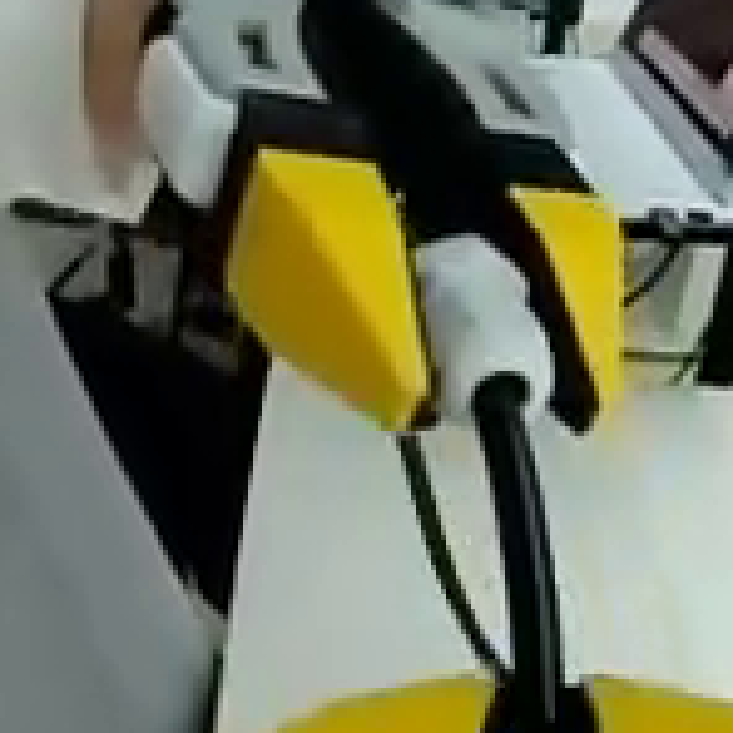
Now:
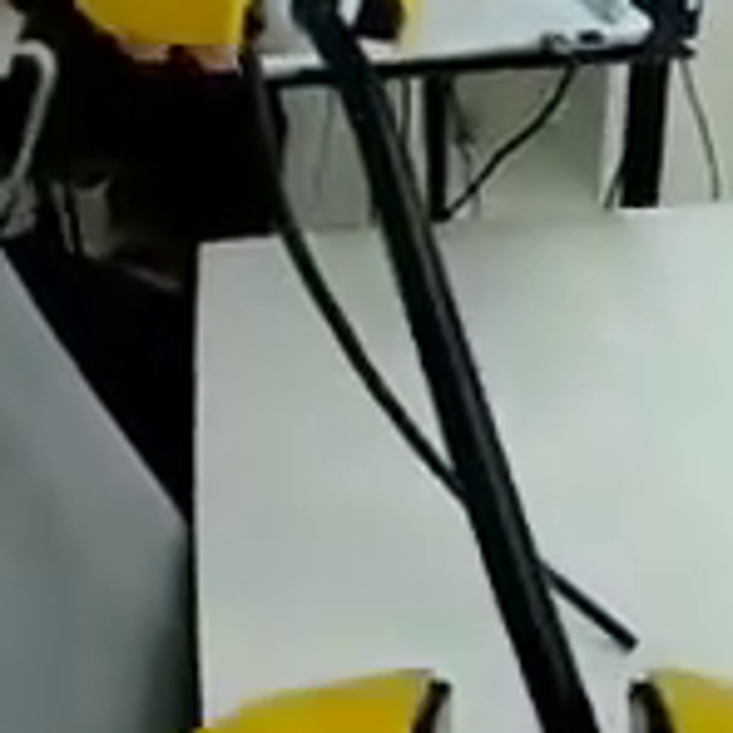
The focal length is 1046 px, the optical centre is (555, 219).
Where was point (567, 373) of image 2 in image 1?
[621, 552]
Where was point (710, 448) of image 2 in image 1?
out of view
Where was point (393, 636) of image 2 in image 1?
out of view
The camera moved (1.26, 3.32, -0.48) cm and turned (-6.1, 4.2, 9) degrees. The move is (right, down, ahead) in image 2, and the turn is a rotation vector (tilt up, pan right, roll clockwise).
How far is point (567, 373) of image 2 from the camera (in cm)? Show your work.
Match in image 1: (621, 552)
Lens distortion: too large to triangulate
Depth ≈ 57.6 cm
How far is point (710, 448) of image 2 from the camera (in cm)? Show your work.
Match in image 1: out of view, so can't triangulate
Depth ≈ 52.5 cm
